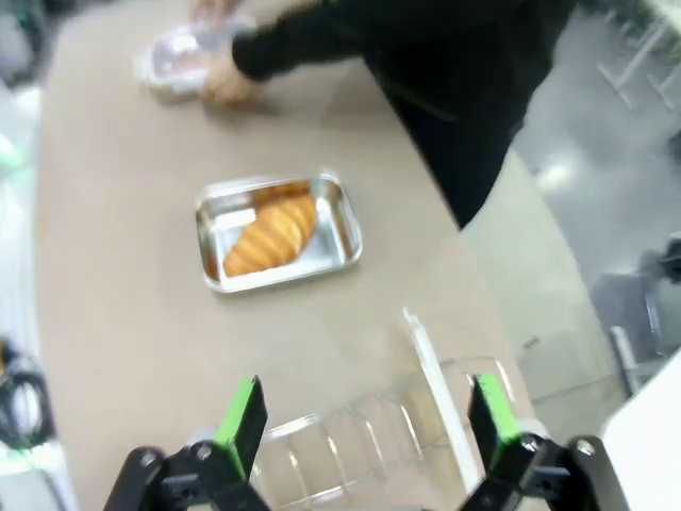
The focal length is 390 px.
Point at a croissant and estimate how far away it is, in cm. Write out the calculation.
Pixel: (275, 238)
Edges: (234, 245), (315, 223)
Size in the image = √((315 − 234)² + (245 − 223)²) = 84 px
Physical size ≈ 10.4 cm
Depth = focal length × physical size / size in the image = 390 × 10.4 / 84 = 48.3 cm
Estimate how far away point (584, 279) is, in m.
1.534
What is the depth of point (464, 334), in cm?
47.0
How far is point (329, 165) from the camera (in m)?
0.539
